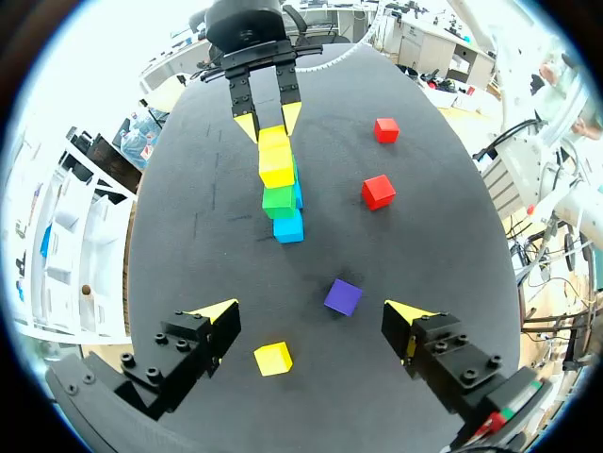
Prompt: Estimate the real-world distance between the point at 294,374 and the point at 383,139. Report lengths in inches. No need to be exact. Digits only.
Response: 14

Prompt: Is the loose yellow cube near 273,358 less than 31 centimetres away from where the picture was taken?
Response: yes

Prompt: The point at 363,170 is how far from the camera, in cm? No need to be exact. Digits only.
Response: 27

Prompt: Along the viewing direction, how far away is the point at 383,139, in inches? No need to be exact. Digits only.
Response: 11

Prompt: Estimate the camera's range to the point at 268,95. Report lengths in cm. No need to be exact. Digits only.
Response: 36

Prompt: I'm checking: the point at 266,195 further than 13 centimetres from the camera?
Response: yes

